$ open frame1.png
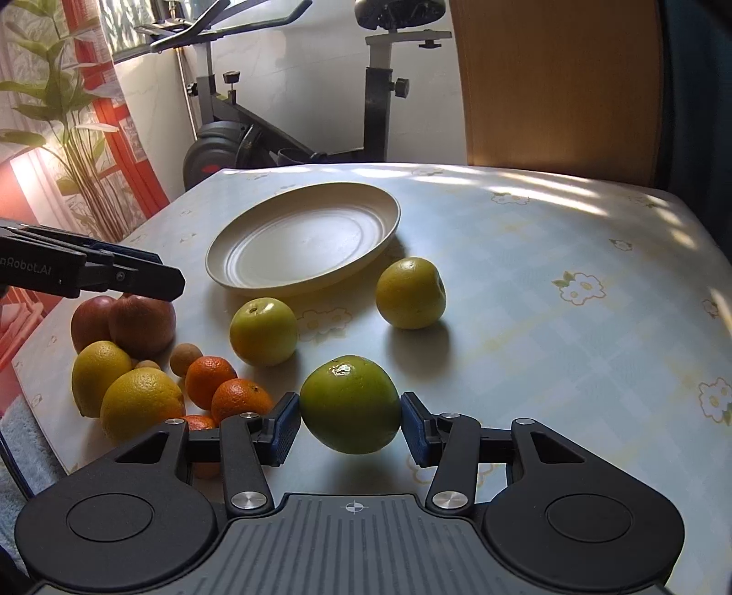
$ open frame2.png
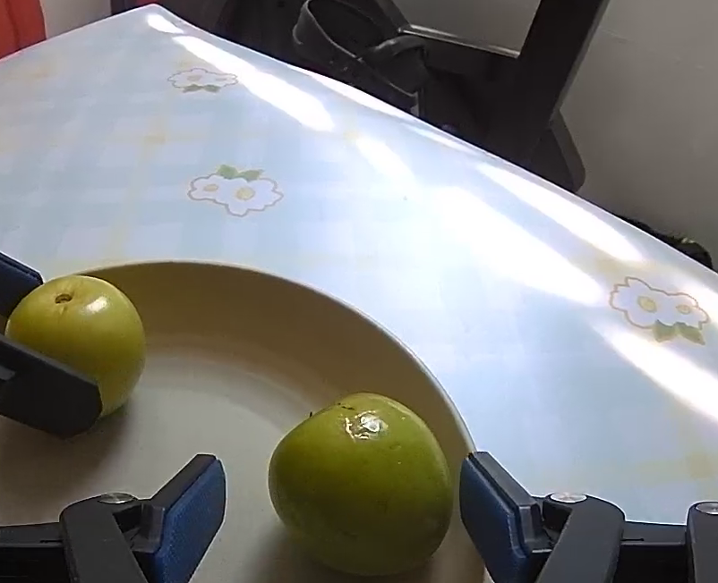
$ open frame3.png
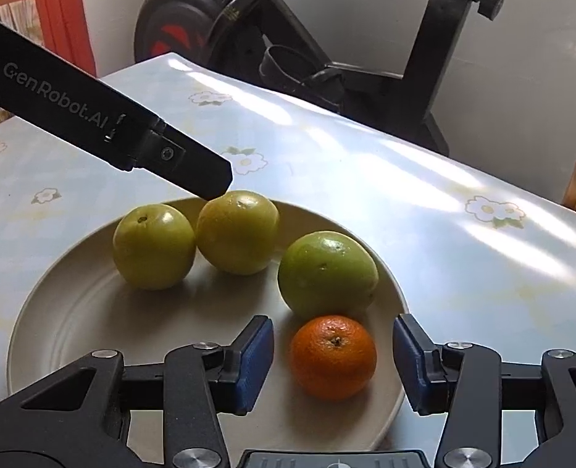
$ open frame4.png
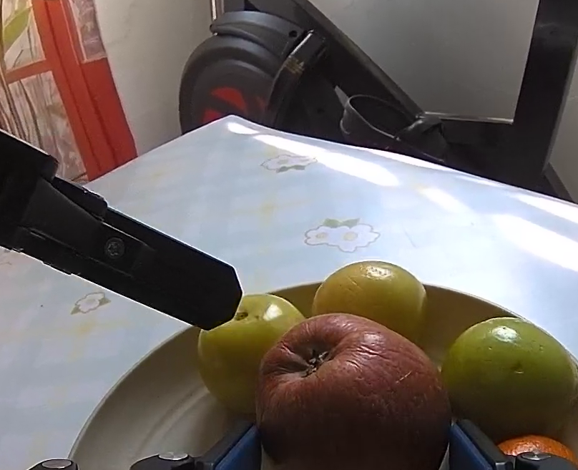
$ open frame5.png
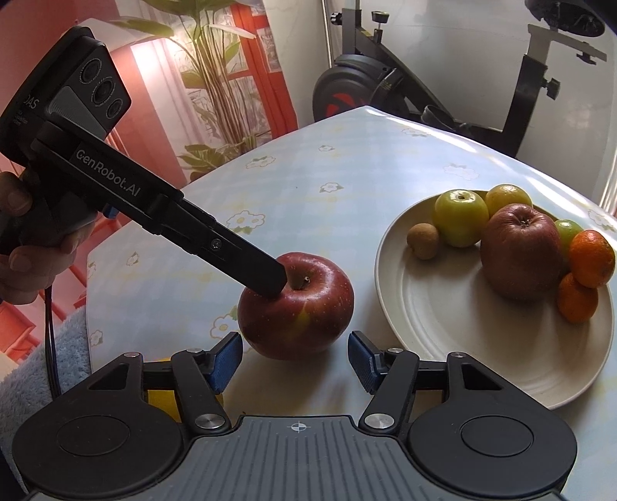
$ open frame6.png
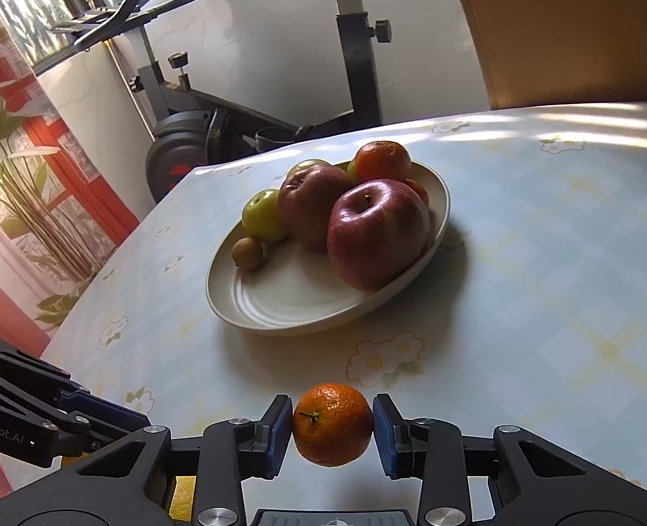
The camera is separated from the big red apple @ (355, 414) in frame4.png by 4.8 inches.
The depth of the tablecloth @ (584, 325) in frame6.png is 6.7 inches.
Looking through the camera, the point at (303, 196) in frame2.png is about 12.5 inches away.
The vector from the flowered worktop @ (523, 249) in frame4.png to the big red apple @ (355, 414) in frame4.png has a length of 8.1 inches.
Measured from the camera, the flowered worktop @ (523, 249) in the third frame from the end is 11.3 inches away.
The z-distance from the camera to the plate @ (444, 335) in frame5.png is 6.6 inches.
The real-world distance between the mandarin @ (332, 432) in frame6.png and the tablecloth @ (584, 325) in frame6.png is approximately 5.8 inches.
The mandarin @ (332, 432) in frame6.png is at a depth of 4.8 inches.
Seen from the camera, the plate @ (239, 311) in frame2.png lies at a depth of 9.0 inches.
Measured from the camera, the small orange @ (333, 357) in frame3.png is 7.4 inches away.
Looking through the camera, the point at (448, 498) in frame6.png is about 2.2 inches away.
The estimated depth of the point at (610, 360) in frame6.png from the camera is 5.9 inches.
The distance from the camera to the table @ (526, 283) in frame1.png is 9.6 inches.
